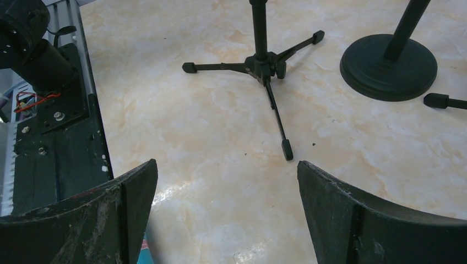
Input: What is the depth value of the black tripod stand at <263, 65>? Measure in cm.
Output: 29.2 centimeters.
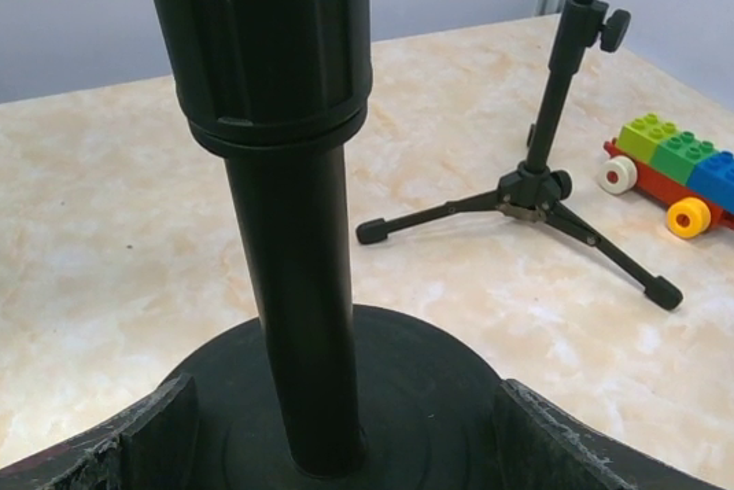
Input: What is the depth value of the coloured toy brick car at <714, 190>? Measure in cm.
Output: 41.6 centimeters.
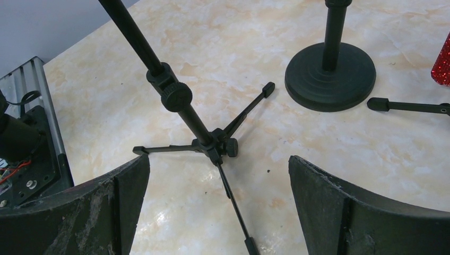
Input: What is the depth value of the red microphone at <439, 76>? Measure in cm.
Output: 20.0 centimeters.
